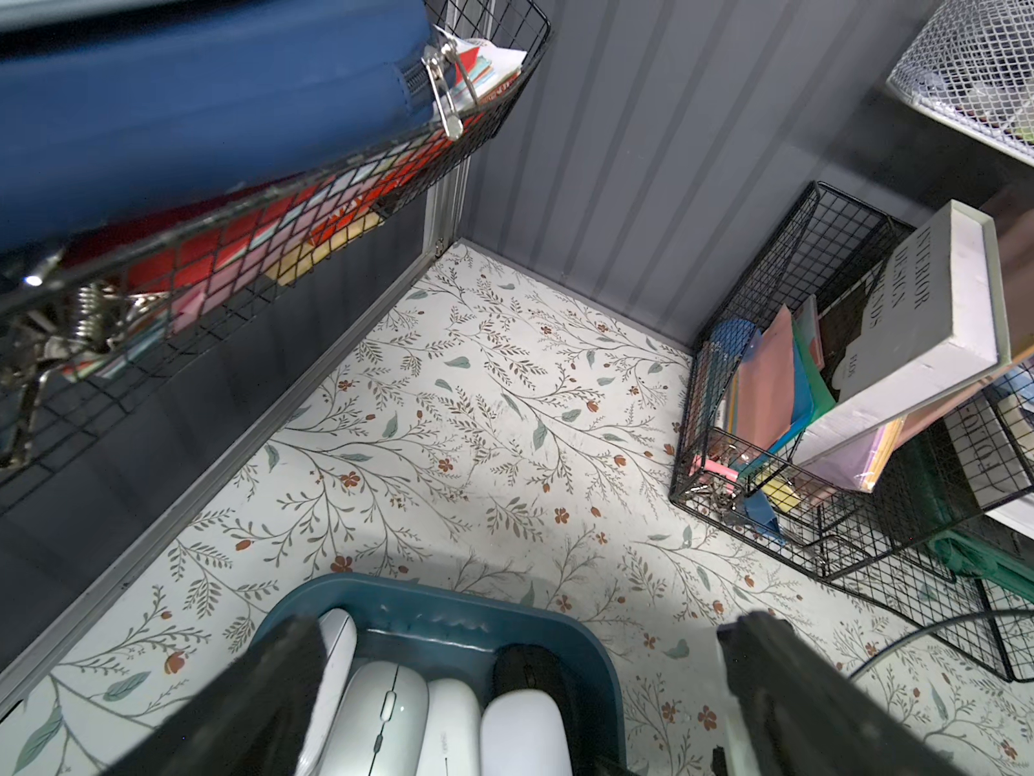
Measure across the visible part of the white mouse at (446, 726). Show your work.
Real size ≈ 3.7 cm
Edges: (425, 726), (479, 728)
Size in the image = √((479 - 425)² + (728 - 726)²) = 54 px
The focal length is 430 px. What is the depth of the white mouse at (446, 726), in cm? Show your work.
Depth = focal length · real size / size in the image = 430 · 3.7 / 54 = 29.5 cm
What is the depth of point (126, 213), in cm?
11.5
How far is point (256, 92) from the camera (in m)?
0.125
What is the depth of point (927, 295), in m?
0.375
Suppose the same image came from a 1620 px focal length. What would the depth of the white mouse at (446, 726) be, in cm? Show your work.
Depth = focal length · real size / size in the image = 1620 · 3.7 / 54 = 111.0 cm
